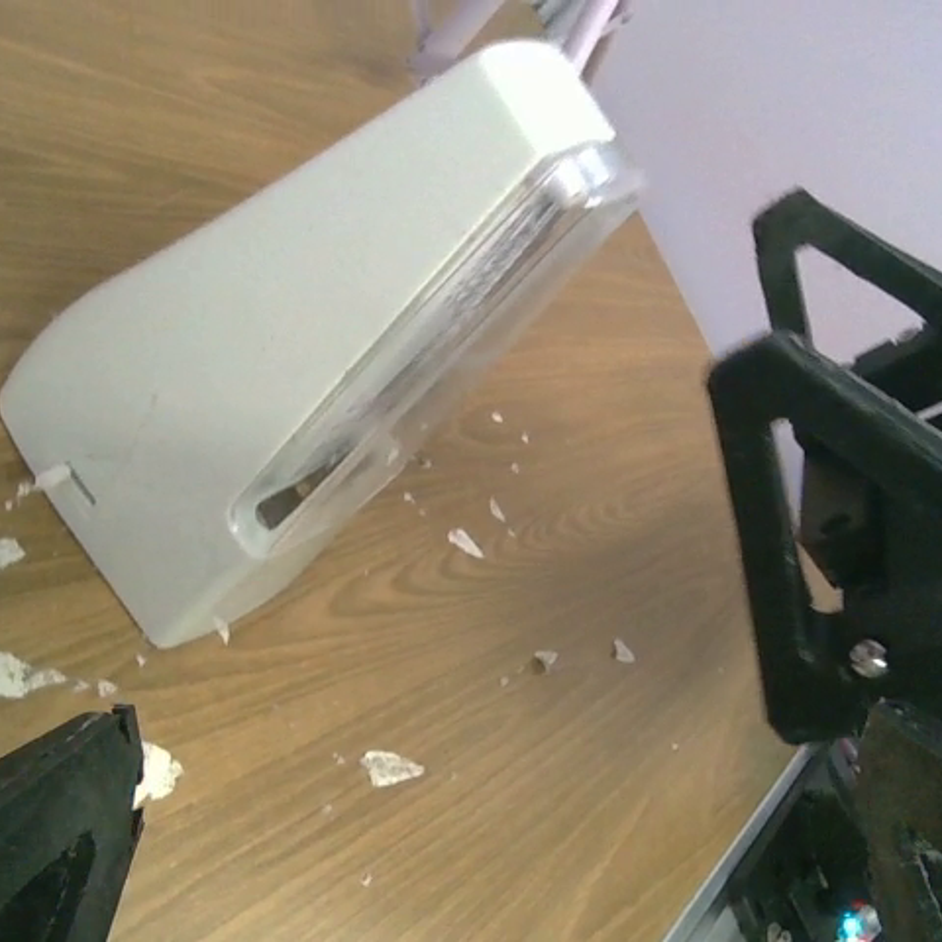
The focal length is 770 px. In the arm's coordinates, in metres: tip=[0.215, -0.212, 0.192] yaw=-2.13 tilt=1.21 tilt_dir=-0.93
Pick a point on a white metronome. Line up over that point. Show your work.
White metronome: pixel (236, 391)
Spot straight below the gripper: (31, 897)
Error right in the image ≈ -0.012 m, after correcting for the viewing angle (in raw pixels, the point is right of the landing spot)
Error up in the image ≈ 0.108 m
Image right, in the arm's axes = (cos(yaw), sin(yaw)) = (cos(-2.13), sin(-2.13)) = (-0.531, -0.848)
Image up, in the arm's axes = (-sin(yaw), cos(yaw)) = (0.848, -0.531)
Move = error right × image right + error up × image up = -0.012 × (-0.531, -0.848) + 0.108 × (0.848, -0.531) = (0.098, -0.047) m
Target = tip + move = (0.215, -0.212) + (0.098, -0.047) = (0.313, -0.259) m
Length of the move = √(0.098² + (-0.047)²) = 0.109 m
Lined up before moving (within 0.02 m)? 0.109 ≥ 0.02, so no
